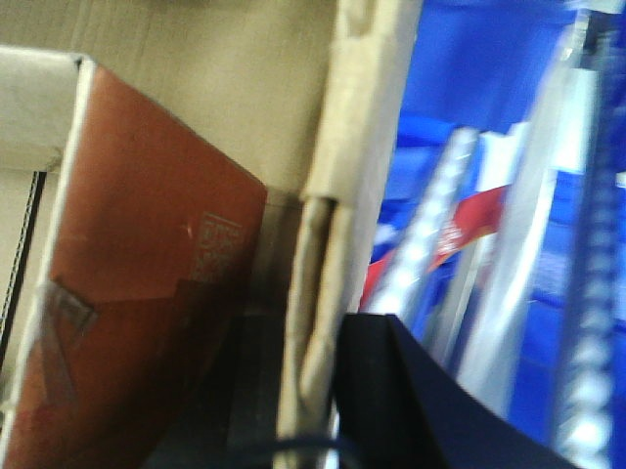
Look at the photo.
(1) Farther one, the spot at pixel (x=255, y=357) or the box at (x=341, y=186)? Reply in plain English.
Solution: Out of the spot at pixel (x=255, y=357) and the box at (x=341, y=186), the one further from the camera is the spot at pixel (x=255, y=357).
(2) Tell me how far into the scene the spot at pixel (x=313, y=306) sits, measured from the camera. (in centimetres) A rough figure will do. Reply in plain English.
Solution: From the viewpoint of this photo, the spot at pixel (x=313, y=306) is 8 centimetres away.
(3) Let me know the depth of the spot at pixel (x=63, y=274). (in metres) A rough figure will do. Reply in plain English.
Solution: From where the picture was taken, the spot at pixel (x=63, y=274) is about 0.09 metres away.
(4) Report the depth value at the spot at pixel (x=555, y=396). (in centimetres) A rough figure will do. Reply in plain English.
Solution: Along the camera's viewing axis, the spot at pixel (x=555, y=396) is 39 centimetres out.
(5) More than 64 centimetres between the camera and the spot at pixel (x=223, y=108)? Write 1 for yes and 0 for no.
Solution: 0
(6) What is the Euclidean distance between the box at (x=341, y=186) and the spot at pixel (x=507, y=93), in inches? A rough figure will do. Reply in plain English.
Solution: Going straight from the box at (x=341, y=186) to the spot at pixel (x=507, y=93) covers 21 inches.
